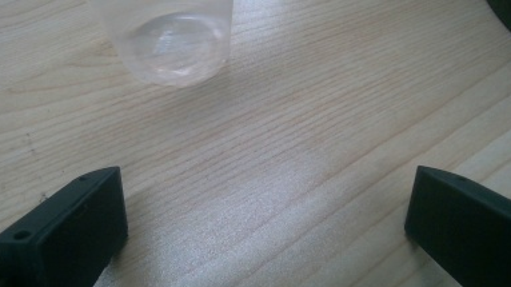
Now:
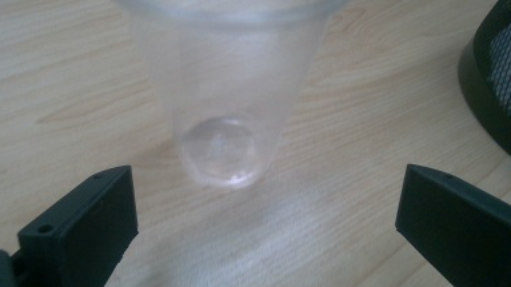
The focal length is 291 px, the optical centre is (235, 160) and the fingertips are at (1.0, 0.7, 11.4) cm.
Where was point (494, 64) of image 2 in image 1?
out of view
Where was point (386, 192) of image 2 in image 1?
[364, 90]
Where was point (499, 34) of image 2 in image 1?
out of view
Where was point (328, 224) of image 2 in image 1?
[289, 123]
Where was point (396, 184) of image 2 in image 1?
[378, 81]
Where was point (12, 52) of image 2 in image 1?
out of view
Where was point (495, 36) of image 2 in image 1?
out of view
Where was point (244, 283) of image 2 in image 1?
[182, 182]
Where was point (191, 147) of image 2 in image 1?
[136, 45]
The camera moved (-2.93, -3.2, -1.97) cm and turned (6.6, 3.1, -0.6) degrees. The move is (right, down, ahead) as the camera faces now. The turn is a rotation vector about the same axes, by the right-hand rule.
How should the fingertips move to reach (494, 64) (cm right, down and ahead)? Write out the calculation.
Same point in image 1: out of view, so can't triangulate
Estimated depth: about 17.3 cm
Right of the camera: about 15.6 cm
Down from the camera: about -5.8 cm
Offset = (right, down, depth) - fingertips = (15.6, -5.8, 17.3) - (1.0, 0.7, 11.4) = (14.6, -6.5, 5.9) cm
Would closing now pinch that exact spot? no
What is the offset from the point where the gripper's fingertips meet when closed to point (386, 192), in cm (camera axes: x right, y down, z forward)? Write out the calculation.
Same point in image 1: (364, 90)
Lens distortion: small
With the camera's turn undone = (364, 90) rotated by (-6.6, -3.1, 0.6) degrees = (344, 127)
Shift in y = 127 - 192 = -65 px
Pixels from centre = 127 - 160 = -33 px
Depth = (focal length * move down - pixels from centre * move ahead) / shift = (291 * (-3.2) - (-33) * (-1.97)) / (-65) = (-931.2 - 65.01) / (-65) = -996.21 / (-65) = 15.3 cm
Right of the camera = (x - centre x) * depth / focal length = (386 - 235) * 15.3 / 291 = 7.9 cm
Down from the camera = (y - centre y) * depth / focal length = (192 - 160) * 15.3 / 291 = 1.7 cm
Offset = (right, down, depth) - fingertips = (7.9, 1.7, 15.3) - (1.0, 0.7, 11.4) = (6.9, 1.0, 3.9) cm
Would closing now pinch that exact spot? no
